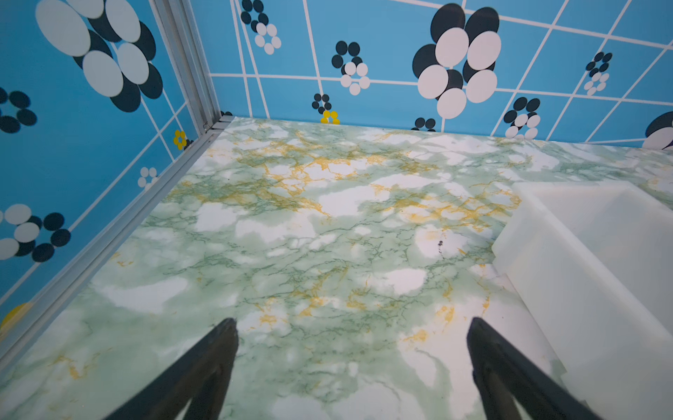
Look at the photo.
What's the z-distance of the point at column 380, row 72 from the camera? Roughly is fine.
The point at column 380, row 72 sits about 43 centimeters away.
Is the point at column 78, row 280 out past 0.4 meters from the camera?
no
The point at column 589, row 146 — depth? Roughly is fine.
Depth: 45 centimeters.
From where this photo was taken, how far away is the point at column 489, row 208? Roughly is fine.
The camera is 30 centimeters from the point at column 489, row 208.
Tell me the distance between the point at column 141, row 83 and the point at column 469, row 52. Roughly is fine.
It's about 51 centimeters.
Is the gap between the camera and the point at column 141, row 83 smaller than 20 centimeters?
no
